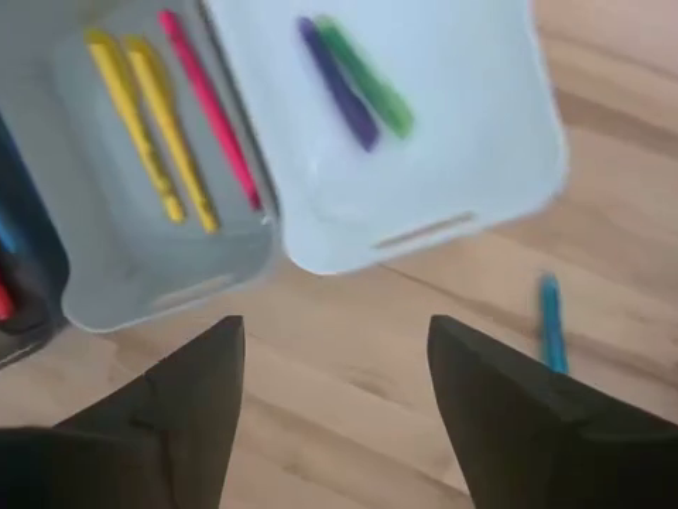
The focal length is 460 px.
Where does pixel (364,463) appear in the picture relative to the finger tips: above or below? below
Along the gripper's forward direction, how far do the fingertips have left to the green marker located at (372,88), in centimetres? 20.2 cm
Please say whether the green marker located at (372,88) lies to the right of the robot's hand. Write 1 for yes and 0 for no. 1
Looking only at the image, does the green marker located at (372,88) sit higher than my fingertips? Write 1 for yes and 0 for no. 1
